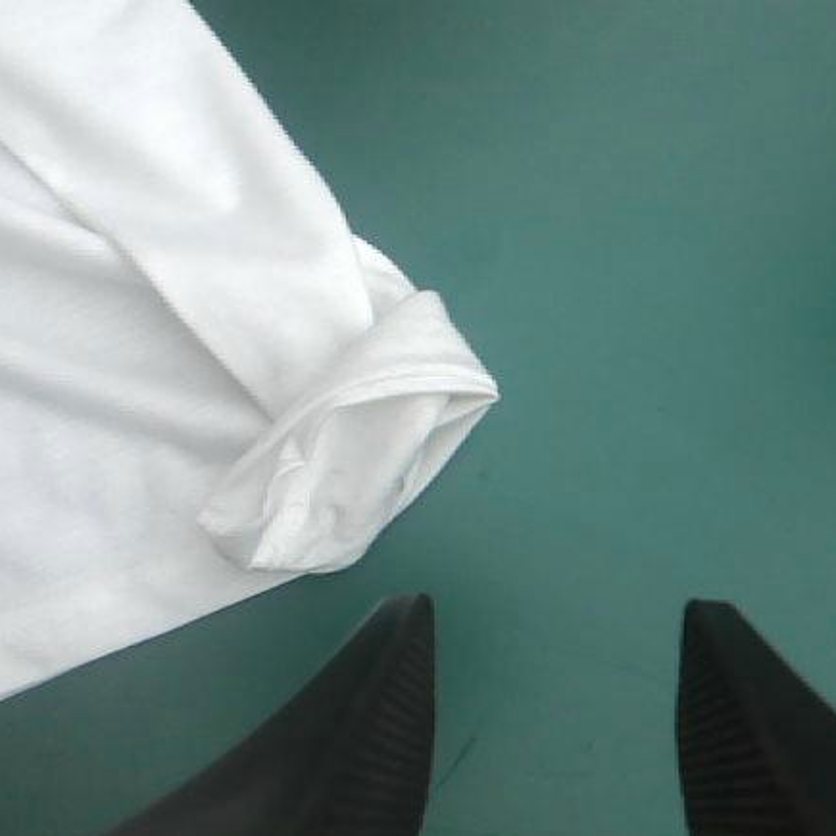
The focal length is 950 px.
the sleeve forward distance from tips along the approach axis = 18.6cm
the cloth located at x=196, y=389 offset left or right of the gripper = left by 10.2cm
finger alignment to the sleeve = left by 12.4cm, up by 6.1cm
